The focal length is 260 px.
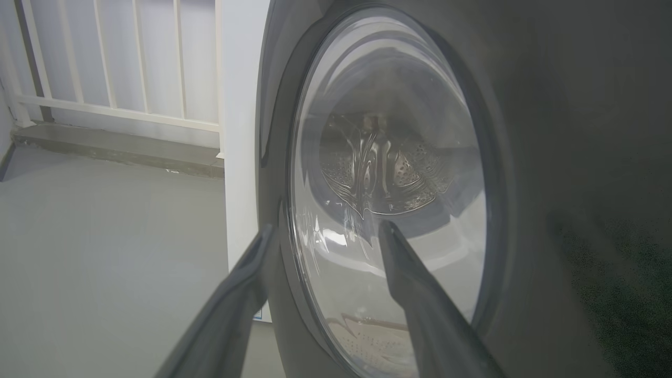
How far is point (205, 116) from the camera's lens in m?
1.191

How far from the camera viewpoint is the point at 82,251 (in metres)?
0.691

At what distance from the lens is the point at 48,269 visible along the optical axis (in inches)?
24.31

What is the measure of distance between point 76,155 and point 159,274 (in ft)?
3.227

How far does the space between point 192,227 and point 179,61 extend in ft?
2.364

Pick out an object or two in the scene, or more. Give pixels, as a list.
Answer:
- door (388,173)

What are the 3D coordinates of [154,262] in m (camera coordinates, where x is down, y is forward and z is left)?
(0.212, 0.701, 0.492)

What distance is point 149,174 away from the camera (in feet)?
3.666

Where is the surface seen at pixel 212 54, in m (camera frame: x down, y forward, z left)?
(-0.542, 1.059, 0.504)

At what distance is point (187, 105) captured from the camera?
45.85 inches

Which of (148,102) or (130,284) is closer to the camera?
(130,284)

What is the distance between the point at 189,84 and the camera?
112.2 centimetres

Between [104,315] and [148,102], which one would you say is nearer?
[104,315]

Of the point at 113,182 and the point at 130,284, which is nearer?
the point at 130,284

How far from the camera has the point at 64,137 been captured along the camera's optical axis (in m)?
1.175

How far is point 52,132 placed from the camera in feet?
3.908

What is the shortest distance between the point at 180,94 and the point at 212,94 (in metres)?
0.145

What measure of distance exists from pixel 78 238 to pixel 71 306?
27.3 cm
